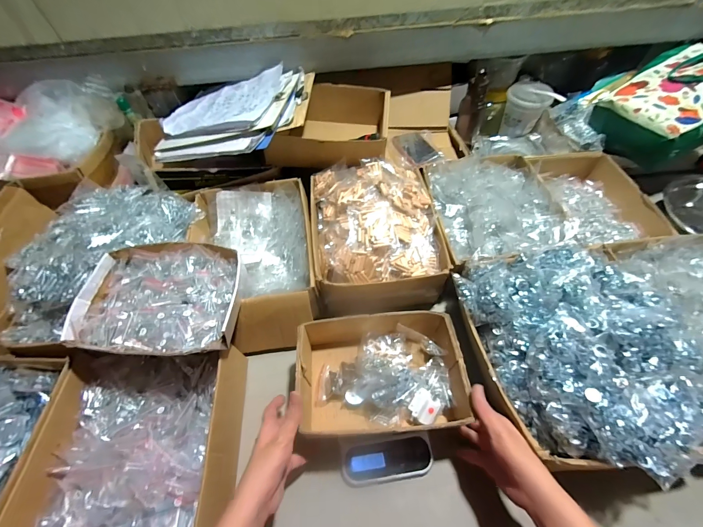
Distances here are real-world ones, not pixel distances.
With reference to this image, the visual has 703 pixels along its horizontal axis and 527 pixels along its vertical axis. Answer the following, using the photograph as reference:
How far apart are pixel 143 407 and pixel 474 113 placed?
0.977 m

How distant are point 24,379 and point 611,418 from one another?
842 millimetres

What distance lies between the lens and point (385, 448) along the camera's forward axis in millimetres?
482

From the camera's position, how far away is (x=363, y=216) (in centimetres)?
58.5

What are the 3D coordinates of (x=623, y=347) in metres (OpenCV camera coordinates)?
(0.353, 0.109, 0.391)

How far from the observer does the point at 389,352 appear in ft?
1.758

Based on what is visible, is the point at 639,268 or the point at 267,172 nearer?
the point at 639,268

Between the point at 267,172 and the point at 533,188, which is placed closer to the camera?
the point at 533,188

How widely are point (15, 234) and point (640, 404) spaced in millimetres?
1018

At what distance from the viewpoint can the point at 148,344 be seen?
450mm

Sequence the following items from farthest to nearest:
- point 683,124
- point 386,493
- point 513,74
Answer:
point 513,74, point 683,124, point 386,493

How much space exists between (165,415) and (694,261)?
3.179ft

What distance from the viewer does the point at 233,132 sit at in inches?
25.23

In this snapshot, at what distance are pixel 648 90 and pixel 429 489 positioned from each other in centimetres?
98.0

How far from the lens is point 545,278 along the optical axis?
461mm

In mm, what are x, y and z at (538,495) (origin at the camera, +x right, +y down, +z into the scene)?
(212, 264, 343)

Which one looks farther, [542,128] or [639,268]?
[542,128]

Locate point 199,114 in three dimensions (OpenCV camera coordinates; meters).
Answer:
(-0.367, -0.359, 0.726)

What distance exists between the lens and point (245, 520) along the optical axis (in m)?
0.328

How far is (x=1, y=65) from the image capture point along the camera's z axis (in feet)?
2.201

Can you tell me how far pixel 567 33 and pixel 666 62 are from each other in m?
0.273

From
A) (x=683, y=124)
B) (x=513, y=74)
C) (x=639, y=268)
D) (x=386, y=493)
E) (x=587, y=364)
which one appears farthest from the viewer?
(x=513, y=74)

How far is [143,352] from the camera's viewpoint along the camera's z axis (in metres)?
0.450
